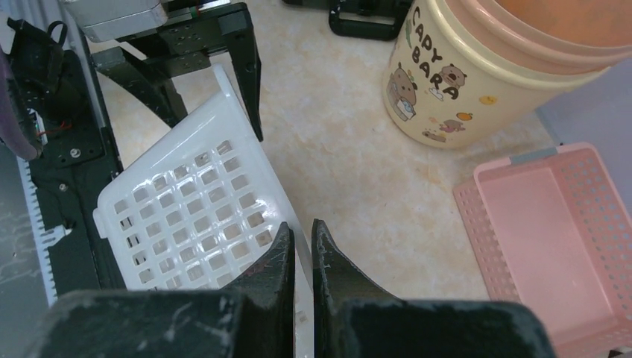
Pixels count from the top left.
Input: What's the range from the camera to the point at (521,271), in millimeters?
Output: The depth is 507 mm.
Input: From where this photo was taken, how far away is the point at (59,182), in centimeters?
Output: The camera is 47.1 cm from the point at (59,182).
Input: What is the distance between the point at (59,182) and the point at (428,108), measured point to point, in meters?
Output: It's about 0.544 m.
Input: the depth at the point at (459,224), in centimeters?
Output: 52.0 cm from the camera.
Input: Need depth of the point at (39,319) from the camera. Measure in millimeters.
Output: 424 mm, roughly.
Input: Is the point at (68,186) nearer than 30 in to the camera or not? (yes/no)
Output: yes
